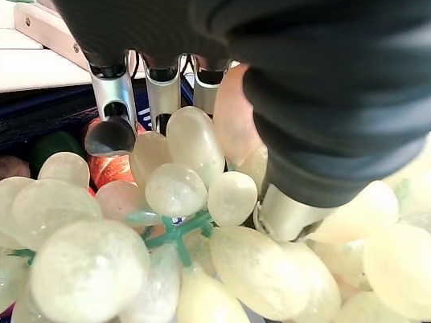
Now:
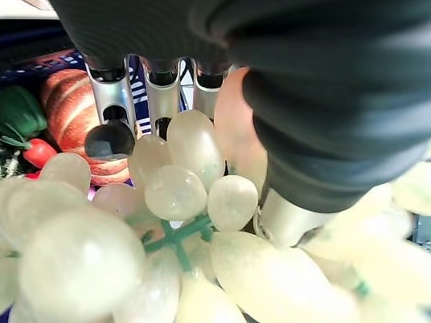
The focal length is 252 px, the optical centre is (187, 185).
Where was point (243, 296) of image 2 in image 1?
moved
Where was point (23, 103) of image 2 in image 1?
[64, 143]
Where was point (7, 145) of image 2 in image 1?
hidden
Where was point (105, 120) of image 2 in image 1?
on the gripper
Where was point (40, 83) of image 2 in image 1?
[81, 127]
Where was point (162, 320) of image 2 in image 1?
moved
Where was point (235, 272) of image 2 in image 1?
moved
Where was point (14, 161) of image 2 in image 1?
hidden
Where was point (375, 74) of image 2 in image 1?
on the gripper
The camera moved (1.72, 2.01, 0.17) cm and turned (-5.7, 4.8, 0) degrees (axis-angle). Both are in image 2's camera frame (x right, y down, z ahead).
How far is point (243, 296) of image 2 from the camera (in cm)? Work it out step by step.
Same point in image 1: it moved, so can't triangulate
Estimated depth ~ 8.9 cm
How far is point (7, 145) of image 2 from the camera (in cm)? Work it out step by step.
Same point in image 1: hidden, so can't triangulate
Estimated depth ~ 38.0 cm
